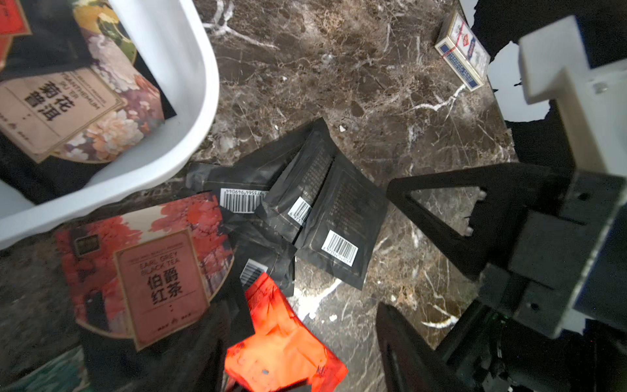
What about the black bag near x=264, y=253, within 3 cm of the jaw tips?
No

